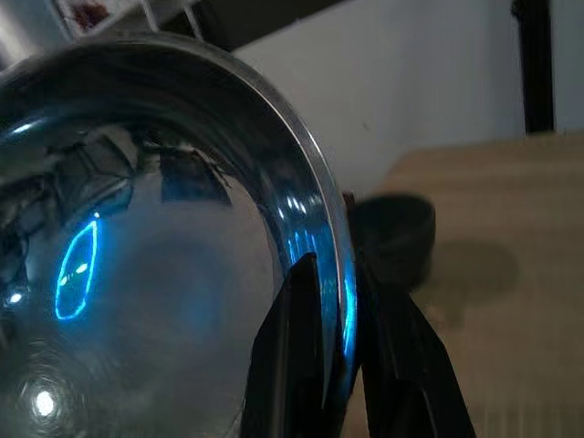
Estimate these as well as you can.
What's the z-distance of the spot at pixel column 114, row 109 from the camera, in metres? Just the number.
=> 0.138
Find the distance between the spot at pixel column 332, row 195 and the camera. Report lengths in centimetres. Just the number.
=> 8.8
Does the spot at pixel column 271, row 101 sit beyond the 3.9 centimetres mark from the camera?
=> Yep.
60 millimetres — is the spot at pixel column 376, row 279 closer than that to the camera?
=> Nope.
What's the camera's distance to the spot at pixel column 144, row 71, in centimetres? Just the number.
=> 12.3
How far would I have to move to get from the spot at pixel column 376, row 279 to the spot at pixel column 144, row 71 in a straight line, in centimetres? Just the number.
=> 10.1
